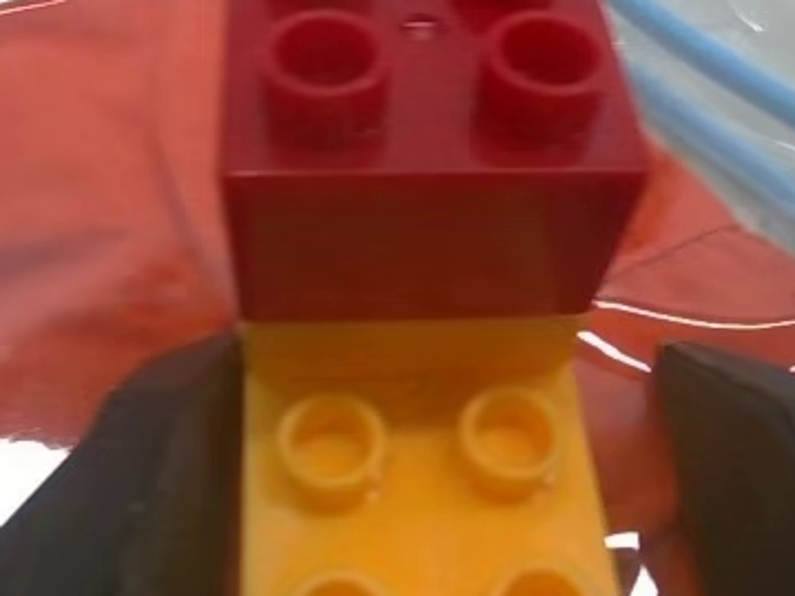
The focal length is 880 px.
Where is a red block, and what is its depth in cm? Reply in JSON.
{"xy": [435, 145], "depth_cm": 7.1}
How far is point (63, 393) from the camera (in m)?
0.098
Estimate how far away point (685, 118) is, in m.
0.150
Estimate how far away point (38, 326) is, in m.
0.102
